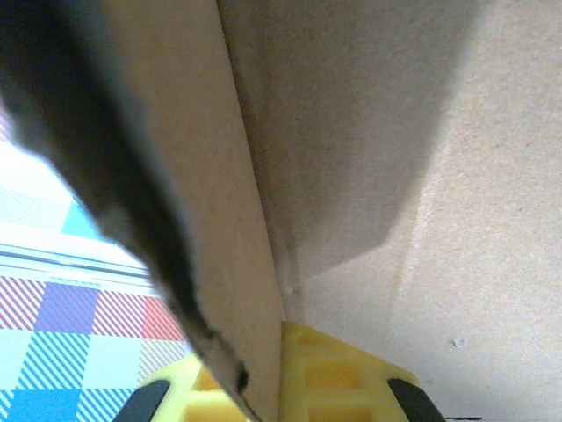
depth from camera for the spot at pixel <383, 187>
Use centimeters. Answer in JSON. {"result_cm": 7.3}
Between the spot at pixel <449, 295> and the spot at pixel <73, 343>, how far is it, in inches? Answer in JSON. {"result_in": 25.4}
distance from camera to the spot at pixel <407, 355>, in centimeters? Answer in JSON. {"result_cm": 13.8}
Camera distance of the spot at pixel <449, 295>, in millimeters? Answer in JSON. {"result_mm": 104}
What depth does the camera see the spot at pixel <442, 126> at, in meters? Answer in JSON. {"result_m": 0.064}
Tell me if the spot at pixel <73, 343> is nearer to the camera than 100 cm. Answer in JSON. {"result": true}
